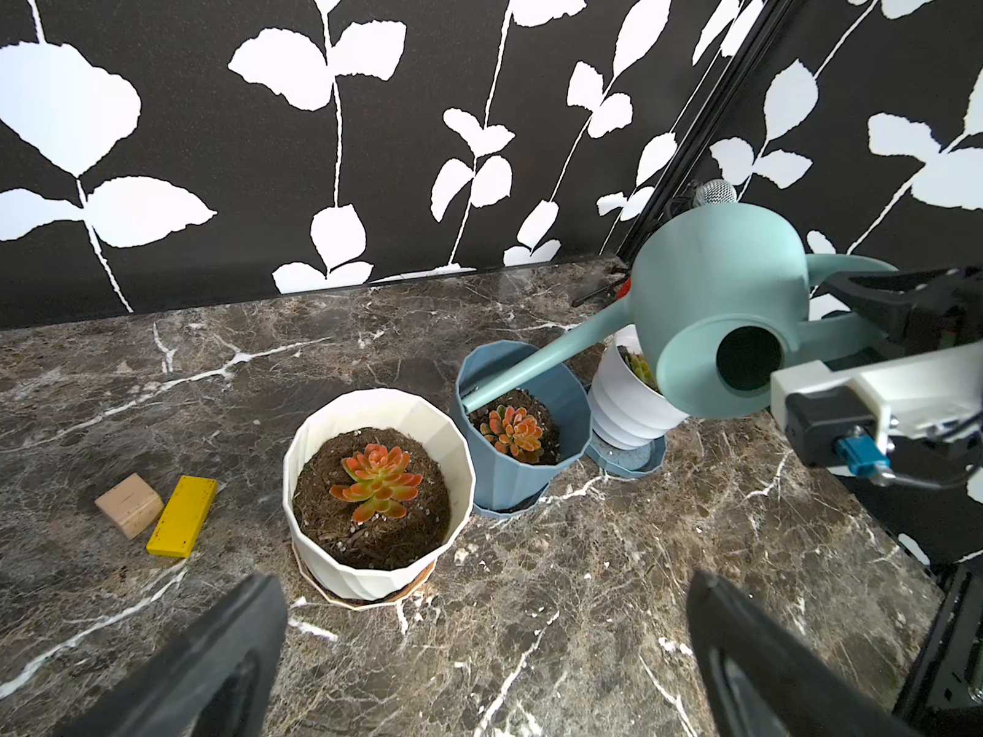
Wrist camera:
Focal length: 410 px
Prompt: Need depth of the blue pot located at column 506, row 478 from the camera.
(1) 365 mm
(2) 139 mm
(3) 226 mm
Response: 1

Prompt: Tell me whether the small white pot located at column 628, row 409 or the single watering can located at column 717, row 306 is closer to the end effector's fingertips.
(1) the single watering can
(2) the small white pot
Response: 1

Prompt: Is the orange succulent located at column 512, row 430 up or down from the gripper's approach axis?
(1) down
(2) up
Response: 1

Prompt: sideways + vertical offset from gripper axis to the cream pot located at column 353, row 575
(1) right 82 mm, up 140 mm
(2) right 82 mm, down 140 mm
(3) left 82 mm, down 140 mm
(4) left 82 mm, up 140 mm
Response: 3

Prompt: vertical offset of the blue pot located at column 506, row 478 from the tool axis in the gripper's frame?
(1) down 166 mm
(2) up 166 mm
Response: 1

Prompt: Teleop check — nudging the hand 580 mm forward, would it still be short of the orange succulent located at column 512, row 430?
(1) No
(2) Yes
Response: 1

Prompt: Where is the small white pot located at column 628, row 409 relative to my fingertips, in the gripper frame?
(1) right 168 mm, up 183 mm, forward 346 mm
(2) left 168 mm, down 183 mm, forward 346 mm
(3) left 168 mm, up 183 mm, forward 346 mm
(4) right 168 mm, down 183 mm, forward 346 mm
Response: 4

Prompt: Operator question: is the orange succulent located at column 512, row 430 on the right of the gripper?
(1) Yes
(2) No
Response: 1

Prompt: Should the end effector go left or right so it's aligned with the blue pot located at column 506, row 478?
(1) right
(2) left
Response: 1

